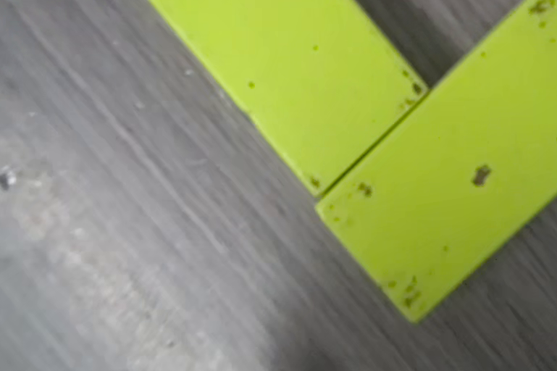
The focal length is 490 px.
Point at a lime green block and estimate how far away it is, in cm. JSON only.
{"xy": [542, 99], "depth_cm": 9.1}
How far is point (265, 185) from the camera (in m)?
0.11
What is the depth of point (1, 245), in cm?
11.5
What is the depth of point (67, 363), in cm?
11.7
